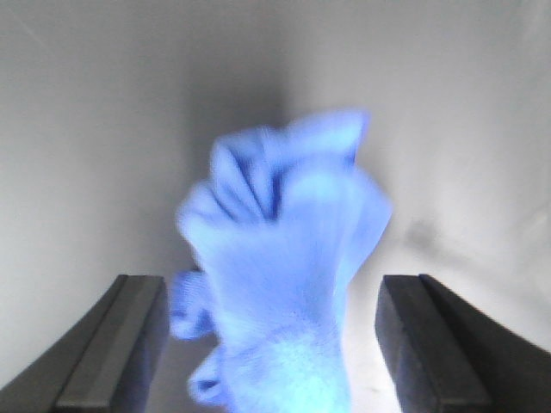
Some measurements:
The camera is 0.198 m above the table.
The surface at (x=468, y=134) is 0.000 m above the table.
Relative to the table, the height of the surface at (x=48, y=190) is 0.000 m.
